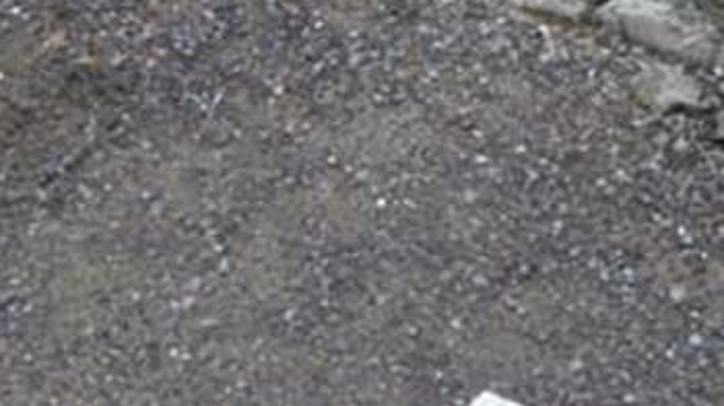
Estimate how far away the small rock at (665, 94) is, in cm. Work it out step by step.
Edge pixels: (633, 90), (705, 90)
True size ≈ 16.0 cm
Size in pixels = 705 - 633 = 72 px
Focal length ≈ 1630 px
Distance = focal length · true size / size in pixels = 1630 · 16.0 / 72 = 362.2 cm
